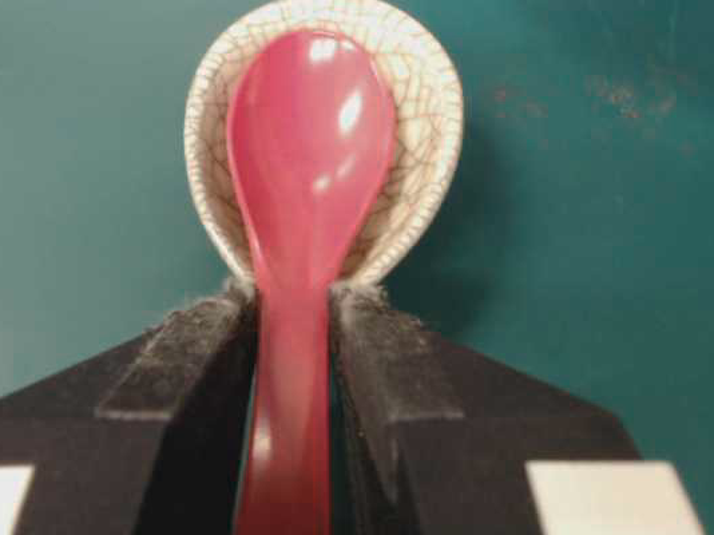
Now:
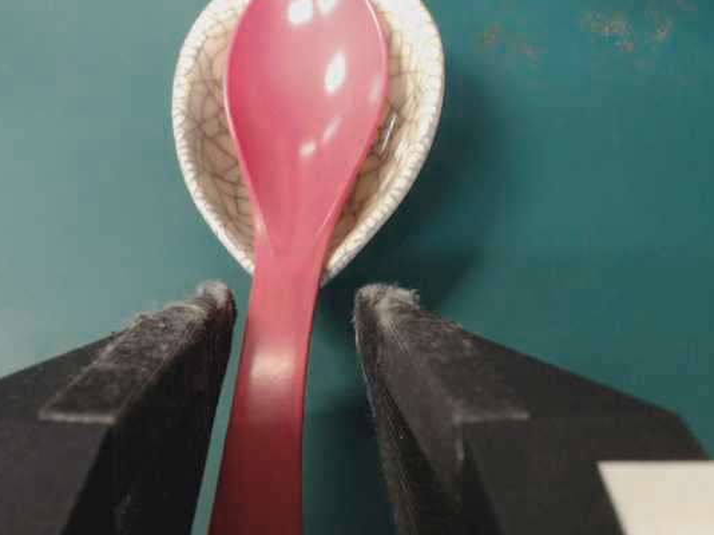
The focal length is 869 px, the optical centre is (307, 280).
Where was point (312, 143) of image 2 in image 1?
[327, 175]
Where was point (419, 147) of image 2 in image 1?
[436, 188]
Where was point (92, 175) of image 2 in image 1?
[89, 191]
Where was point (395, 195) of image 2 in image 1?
[411, 234]
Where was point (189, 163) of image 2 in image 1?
[199, 184]
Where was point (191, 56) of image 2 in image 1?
[207, 78]
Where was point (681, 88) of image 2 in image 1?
[683, 159]
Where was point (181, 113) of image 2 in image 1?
[193, 132]
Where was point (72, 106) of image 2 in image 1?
[72, 120]
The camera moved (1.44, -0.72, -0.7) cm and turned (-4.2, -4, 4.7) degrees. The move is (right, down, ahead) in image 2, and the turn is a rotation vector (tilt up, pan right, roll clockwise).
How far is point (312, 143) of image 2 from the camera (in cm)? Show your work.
Same point in image 1: (327, 175)
Lens distortion: small
Without the rotation = (327, 175) rotated by (4.2, 4, -4.7) degrees = (377, 105)
Parallax in x = 377 − 312 = 65 px
Pixels from centre = 377 − 307 = 70 px
Depth = (focal length × move right − pixels from centre × move ahead) ÷ parallax = (869 × 1.44 − 70 × (-0.7)) ÷ 65 = (1251.36 − (-49)) ÷ 65 = 1300.36 ÷ 65 = 20.0 cm
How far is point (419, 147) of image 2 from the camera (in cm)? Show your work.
Same point in image 1: (436, 188)
Lens distortion: small
Without the rotation = (436, 188) rotated by (4.2, 4, -4.7) degrees = (490, 108)
Parallax in x = 490 − 419 = 71 px
Pixels from centre = 490 − 307 = 183 px
Depth = (focal length × move right − pixels from centre × move ahead) ÷ parallax = (869 × 1.44 − 183 × (-0.7)) ÷ 71 = (1251.36 − (-128.1)) ÷ 71 = 1379.46 ÷ 71 = 19.4 cm
